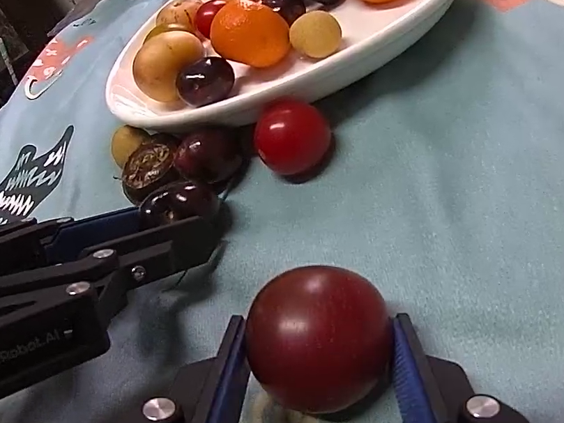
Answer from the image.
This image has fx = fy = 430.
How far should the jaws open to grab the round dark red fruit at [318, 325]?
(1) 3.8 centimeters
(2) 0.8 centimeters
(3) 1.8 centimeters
1
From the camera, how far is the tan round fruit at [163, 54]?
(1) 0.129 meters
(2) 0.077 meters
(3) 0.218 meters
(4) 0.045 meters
3
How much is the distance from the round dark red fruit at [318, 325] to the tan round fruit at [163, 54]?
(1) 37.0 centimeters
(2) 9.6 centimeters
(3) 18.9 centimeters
3
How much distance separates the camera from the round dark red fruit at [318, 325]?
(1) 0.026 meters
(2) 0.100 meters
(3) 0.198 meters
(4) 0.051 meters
2
